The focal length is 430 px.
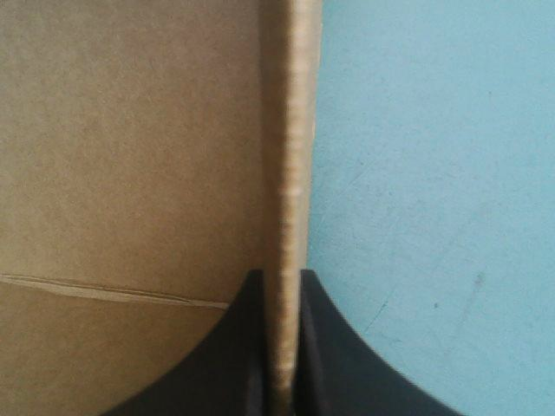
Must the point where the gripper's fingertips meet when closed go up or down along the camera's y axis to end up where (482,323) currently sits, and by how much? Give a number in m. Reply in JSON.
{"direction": "down", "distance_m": 0.067}

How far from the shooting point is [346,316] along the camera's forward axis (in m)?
0.317

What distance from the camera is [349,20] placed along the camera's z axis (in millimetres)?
359

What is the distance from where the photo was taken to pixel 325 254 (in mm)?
325

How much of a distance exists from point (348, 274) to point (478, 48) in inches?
8.38

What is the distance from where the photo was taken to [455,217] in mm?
328

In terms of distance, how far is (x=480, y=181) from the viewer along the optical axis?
333 mm

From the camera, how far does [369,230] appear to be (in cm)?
32.8

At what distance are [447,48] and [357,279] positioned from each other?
20.2 centimetres

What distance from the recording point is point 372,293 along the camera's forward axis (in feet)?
1.048

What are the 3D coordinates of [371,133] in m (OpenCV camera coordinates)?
(0.076, -0.043, 0.342)

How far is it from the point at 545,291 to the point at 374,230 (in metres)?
0.130

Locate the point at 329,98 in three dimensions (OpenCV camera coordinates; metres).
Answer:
(0.043, -0.073, 0.347)

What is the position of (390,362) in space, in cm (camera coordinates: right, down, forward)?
(8.2, 12.6, 31.1)

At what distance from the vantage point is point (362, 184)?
0.334 m

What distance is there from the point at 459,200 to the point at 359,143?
0.087m

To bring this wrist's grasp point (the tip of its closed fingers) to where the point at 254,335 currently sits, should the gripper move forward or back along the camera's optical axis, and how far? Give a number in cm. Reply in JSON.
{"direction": "back", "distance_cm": 3.8}

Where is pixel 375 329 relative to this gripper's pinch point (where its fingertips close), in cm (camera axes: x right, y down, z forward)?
(7.1, 7.2, 19.3)

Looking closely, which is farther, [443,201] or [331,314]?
[443,201]

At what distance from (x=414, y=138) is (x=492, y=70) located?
0.086 meters

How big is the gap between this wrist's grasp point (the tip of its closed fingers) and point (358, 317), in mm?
213

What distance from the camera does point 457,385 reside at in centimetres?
30.7

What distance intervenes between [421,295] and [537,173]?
13.1cm

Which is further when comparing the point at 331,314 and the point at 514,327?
the point at 514,327
